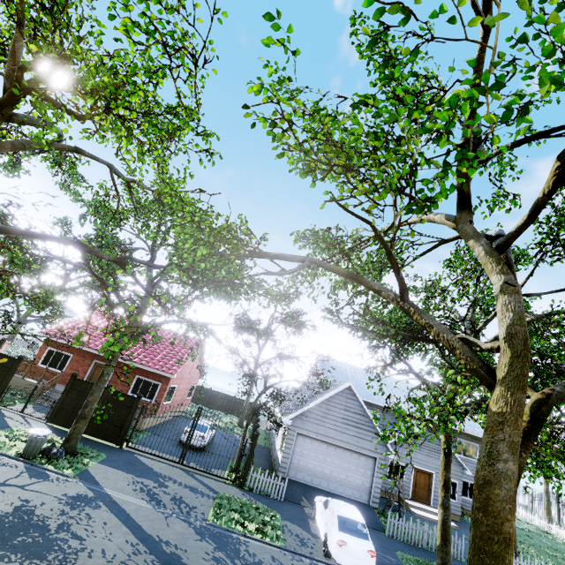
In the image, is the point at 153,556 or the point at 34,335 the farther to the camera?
the point at 34,335

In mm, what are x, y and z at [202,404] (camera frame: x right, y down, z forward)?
(-10296, 15757, 36406)

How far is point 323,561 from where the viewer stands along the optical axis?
10.4 meters

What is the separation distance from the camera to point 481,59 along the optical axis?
221 inches

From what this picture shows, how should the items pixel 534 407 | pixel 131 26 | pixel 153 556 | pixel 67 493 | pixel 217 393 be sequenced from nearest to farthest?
pixel 534 407, pixel 131 26, pixel 153 556, pixel 67 493, pixel 217 393

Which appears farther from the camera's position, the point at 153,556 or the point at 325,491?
the point at 325,491

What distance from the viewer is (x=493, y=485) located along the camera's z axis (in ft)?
11.9

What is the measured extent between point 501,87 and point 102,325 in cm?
2819

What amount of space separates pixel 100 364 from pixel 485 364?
79.0ft

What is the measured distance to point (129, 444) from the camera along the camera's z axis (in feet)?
50.6

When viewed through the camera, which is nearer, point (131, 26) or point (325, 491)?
point (131, 26)

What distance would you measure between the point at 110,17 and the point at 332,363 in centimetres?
2986

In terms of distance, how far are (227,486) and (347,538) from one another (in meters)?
6.31

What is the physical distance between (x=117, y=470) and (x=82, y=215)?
1115 cm

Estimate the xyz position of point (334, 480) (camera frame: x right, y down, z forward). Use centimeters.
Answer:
(302, 1158, 1650)

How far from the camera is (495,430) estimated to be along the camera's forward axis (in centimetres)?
392

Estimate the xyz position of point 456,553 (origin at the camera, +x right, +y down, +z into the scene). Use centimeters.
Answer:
(903, 1405, 1462)

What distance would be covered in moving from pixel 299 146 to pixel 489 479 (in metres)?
5.39

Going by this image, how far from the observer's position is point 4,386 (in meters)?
15.1

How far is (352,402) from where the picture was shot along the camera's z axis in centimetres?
1791

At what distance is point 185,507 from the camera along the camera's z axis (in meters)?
11.1

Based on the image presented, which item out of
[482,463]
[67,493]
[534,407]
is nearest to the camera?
[482,463]

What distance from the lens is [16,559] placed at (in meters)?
6.48
